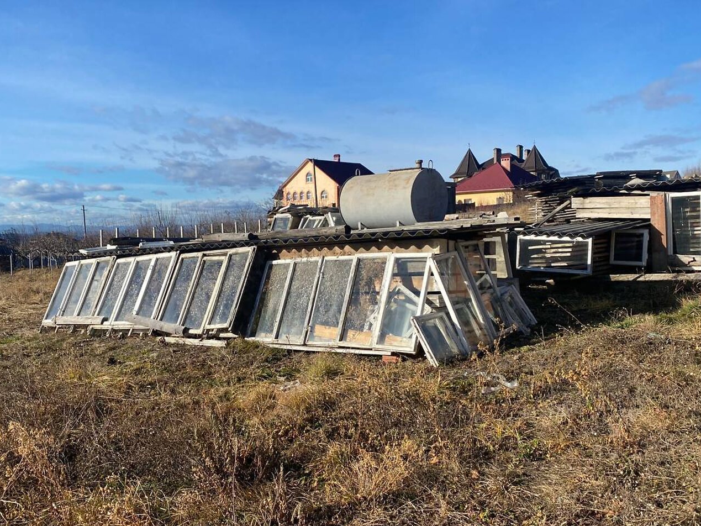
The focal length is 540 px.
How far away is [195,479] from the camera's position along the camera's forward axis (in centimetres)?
433

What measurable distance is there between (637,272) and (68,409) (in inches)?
539

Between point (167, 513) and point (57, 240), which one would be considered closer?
point (167, 513)

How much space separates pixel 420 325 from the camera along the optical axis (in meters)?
7.89

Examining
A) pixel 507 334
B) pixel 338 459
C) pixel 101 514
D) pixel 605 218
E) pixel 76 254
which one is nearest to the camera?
pixel 101 514

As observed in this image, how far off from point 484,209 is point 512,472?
3834 cm

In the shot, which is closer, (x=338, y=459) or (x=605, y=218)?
(x=338, y=459)

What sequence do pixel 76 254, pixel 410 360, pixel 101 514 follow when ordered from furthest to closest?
pixel 76 254 > pixel 410 360 > pixel 101 514

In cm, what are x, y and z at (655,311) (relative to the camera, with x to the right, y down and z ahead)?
(596, 96, 1095)

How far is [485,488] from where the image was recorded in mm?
4284

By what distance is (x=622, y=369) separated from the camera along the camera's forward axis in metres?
6.85

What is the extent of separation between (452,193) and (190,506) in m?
20.3

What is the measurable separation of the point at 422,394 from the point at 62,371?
523 cm

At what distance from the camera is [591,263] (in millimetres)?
14158

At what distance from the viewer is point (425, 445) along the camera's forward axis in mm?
4926

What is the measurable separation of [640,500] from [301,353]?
5.81 meters

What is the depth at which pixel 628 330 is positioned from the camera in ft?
29.5

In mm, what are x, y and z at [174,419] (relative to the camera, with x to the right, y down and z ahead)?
(-1864, 1650, 5526)

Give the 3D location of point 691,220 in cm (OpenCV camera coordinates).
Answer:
(870, -106, 1446)

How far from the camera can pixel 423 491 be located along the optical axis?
169 inches

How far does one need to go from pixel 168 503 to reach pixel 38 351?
746 centimetres

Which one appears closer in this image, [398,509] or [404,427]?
[398,509]

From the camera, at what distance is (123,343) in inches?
404
